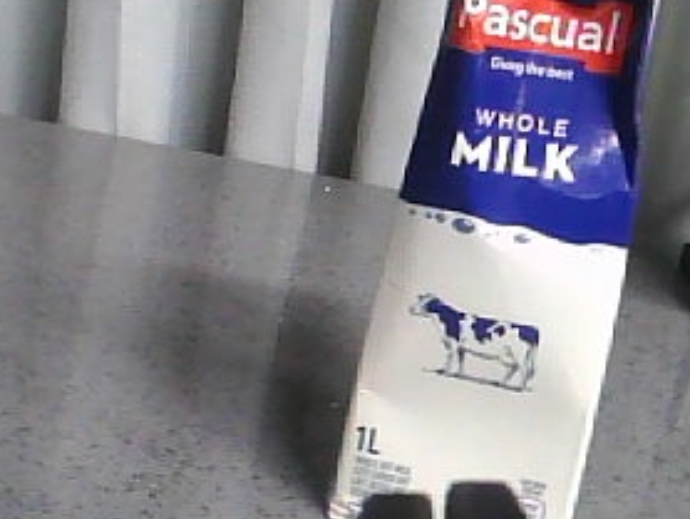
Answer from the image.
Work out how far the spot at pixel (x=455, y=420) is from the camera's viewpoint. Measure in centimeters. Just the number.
36.2
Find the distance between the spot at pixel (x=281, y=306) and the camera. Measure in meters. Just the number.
0.555
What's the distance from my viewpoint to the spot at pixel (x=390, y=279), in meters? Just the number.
0.351
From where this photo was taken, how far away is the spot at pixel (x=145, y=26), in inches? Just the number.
30.8
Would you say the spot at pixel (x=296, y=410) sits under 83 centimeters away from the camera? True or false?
true
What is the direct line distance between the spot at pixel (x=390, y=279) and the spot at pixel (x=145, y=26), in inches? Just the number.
18.8
